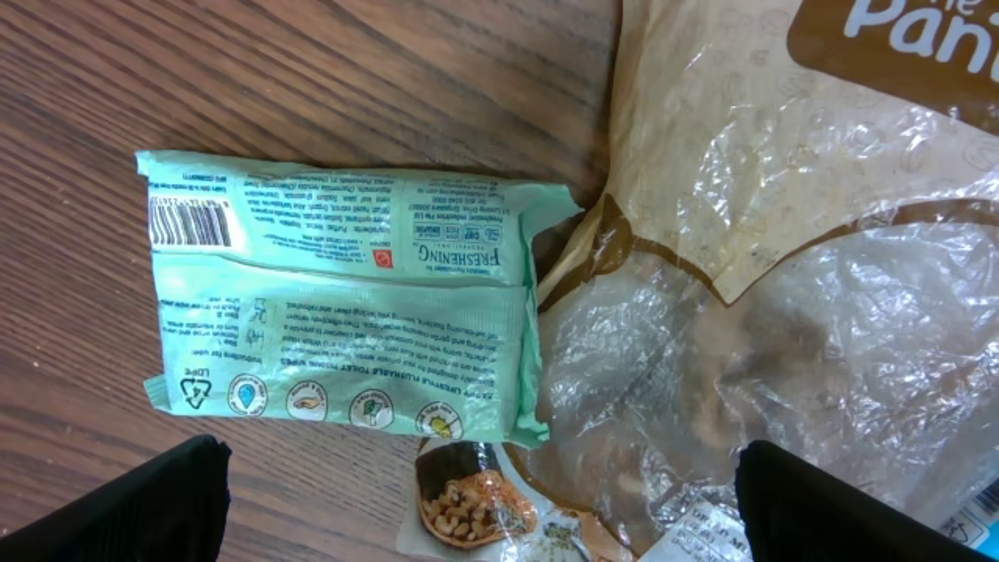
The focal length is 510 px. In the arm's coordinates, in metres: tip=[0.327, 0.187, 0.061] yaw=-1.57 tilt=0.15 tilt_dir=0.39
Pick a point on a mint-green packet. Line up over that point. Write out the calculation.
Mint-green packet: at (345, 275)
Spot straight below the gripper: (503, 375)
Error right in the image: about -0.042 m
Error up in the image: about 0.023 m
Image right, in the arm's axes = (cos(yaw), sin(yaw)) = (cos(-1.57), sin(-1.57)) = (0.001, -1.000)
Image up, in the arm's axes = (-sin(yaw), cos(yaw)) = (1.000, 0.001)
Move = error right * image right + error up * image up = -0.042 * (0.001, -1.000) + 0.023 * (1.000, 0.001) = (0.023, 0.042) m
New position = tip + move = (0.327, 0.187) + (0.023, 0.042) = (0.350, 0.229) m
Distance to move = sqrt(0.023^2 + 0.042^2) = 0.048 m
Lined up already (within 0.02 m)? 0.048 >= 0.02, so no
